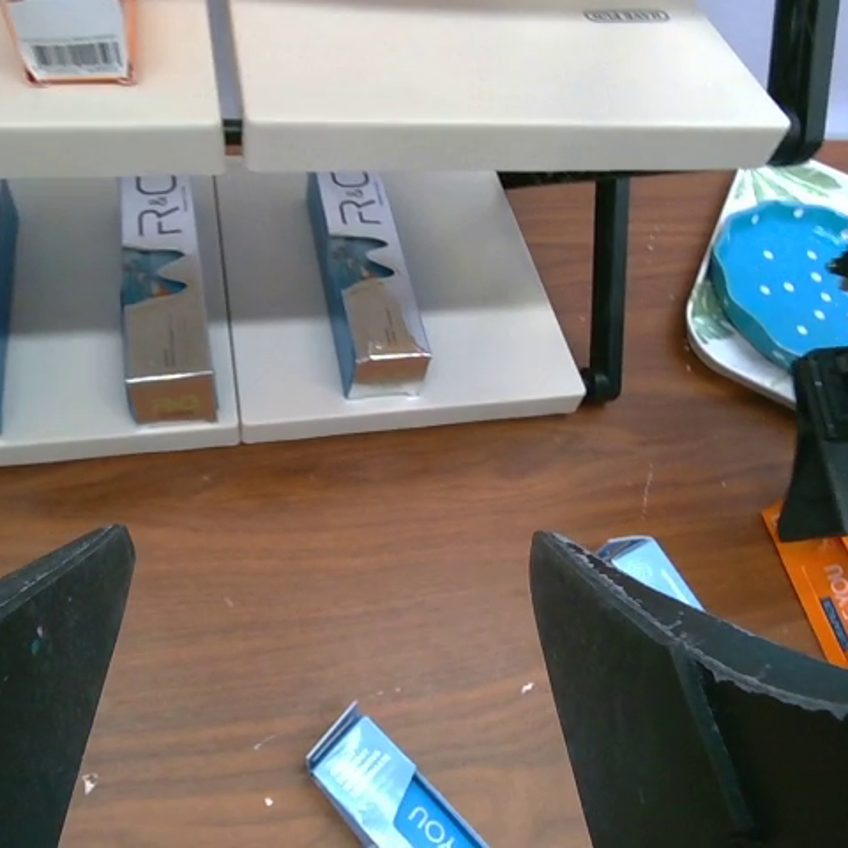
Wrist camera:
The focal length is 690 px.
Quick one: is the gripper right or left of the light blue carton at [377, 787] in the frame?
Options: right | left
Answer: left
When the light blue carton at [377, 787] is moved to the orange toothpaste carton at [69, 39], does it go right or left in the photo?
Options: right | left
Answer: left
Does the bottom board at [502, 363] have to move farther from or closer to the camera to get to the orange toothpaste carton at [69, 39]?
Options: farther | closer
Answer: closer
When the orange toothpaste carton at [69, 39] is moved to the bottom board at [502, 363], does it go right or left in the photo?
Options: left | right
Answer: right
